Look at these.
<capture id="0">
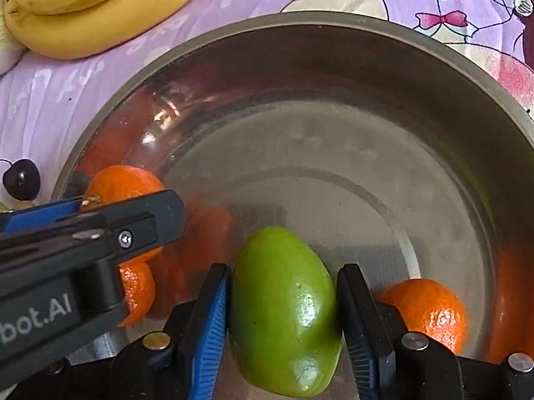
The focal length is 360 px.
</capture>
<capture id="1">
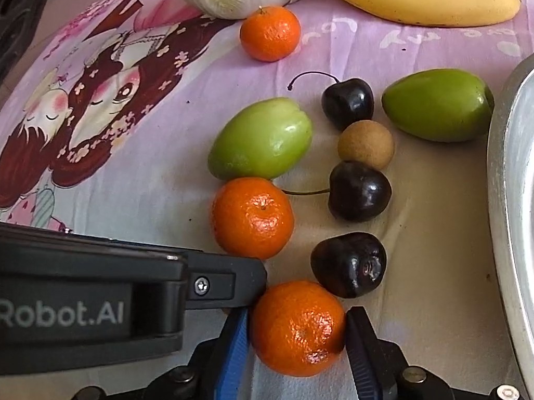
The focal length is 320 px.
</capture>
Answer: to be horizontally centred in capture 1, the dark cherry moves left.
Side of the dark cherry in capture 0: left.
